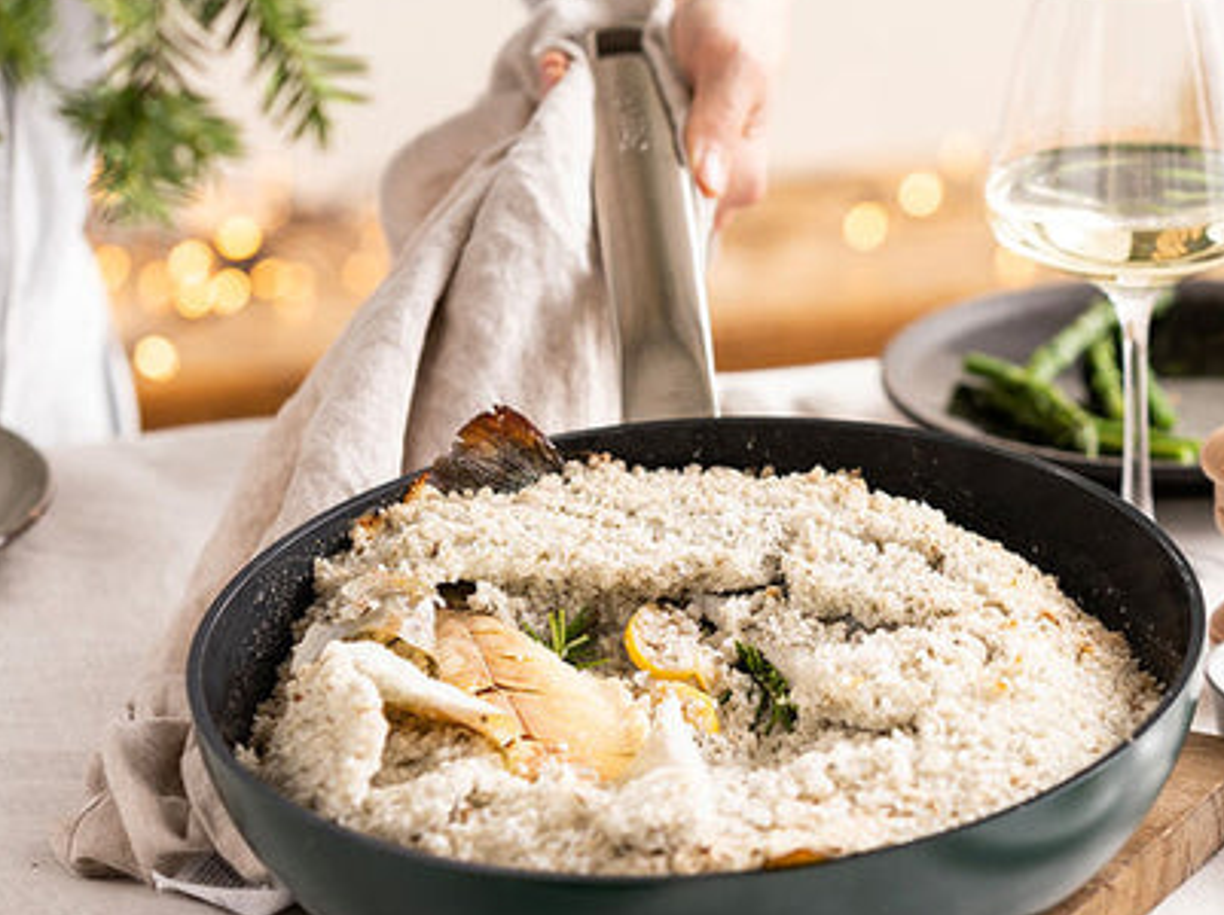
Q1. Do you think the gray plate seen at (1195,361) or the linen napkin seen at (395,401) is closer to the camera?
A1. The linen napkin

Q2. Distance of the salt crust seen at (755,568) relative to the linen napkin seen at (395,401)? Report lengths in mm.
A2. About 171 mm

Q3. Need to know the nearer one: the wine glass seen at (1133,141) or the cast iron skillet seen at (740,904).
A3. The cast iron skillet

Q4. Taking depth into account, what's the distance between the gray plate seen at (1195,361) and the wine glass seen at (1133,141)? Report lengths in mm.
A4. About 250 mm

